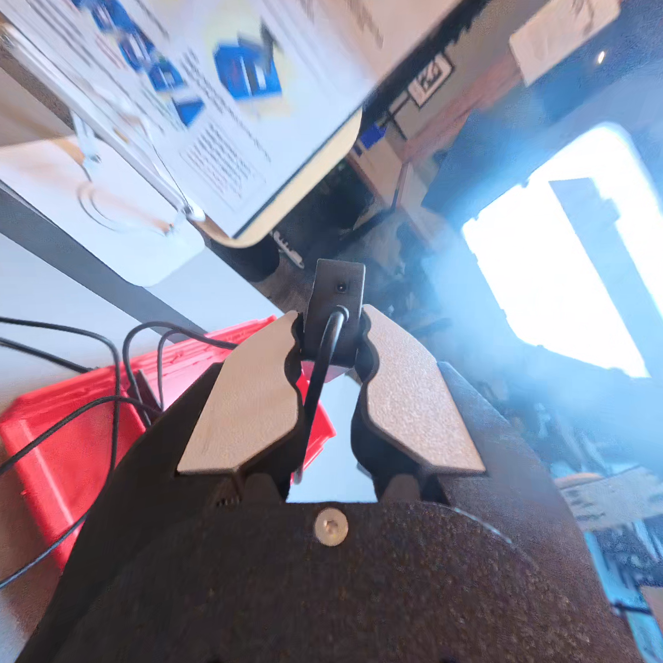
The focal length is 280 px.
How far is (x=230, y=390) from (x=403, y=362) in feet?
0.185

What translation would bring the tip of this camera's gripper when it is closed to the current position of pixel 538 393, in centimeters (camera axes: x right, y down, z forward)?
(28.6, 9.3, 24.0)

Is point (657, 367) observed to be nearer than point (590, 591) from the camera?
No

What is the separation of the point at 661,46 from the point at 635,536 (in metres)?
5.268

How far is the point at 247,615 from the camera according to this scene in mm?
40

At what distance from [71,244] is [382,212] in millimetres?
1694

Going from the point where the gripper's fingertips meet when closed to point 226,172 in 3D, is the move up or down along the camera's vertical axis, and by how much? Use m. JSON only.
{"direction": "up", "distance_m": 0.173}

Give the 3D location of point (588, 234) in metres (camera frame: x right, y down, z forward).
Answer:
(0.167, -0.063, 0.181)

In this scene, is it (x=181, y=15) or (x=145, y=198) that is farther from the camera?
(x=145, y=198)

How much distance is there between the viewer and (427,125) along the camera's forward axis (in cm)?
207.7

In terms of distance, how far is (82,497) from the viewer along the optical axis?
0.942 ft

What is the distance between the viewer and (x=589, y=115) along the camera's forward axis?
0.590 feet

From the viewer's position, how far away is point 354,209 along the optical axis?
203.3 cm

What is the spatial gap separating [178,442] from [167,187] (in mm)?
338

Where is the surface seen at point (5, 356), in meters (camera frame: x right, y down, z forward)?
(-0.337, 0.026, 0.288)

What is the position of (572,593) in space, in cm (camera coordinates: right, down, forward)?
(3.9, 4.2, 4.5)

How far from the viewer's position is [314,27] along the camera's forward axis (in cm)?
26.4

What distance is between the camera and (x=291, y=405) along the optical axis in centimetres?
7.8

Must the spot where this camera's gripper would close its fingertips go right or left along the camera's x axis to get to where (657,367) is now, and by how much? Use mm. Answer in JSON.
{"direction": "right", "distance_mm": 240}

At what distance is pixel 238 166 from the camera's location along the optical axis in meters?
0.315

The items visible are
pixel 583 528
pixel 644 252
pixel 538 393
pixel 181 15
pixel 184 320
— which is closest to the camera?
pixel 644 252

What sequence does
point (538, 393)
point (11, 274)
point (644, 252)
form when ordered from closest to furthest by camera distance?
point (644, 252)
point (11, 274)
point (538, 393)

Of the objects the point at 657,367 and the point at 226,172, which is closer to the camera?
the point at 657,367

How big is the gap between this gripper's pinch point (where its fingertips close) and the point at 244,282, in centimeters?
44.8

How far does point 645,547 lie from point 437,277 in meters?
5.840

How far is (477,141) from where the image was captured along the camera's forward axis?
0.781ft

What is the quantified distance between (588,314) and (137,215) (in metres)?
0.592
